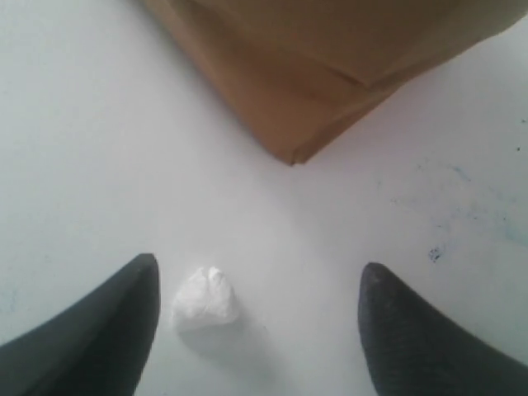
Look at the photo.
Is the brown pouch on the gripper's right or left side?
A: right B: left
A: right
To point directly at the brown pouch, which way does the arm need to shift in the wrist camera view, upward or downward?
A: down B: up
B: up
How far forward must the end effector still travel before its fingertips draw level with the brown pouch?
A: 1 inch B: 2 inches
A: 1 inch
